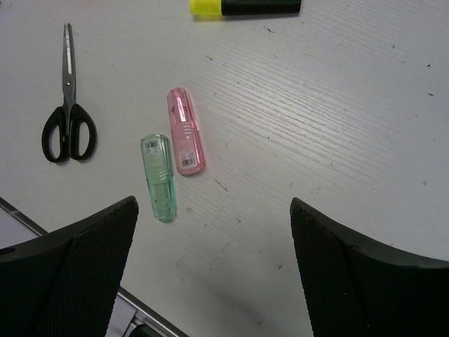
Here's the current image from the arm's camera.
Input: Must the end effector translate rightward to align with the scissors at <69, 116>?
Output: nope
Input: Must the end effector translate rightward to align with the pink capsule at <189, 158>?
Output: nope
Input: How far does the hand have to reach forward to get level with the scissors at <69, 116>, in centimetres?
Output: 15.1cm
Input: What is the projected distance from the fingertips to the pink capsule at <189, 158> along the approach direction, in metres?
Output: 0.091m
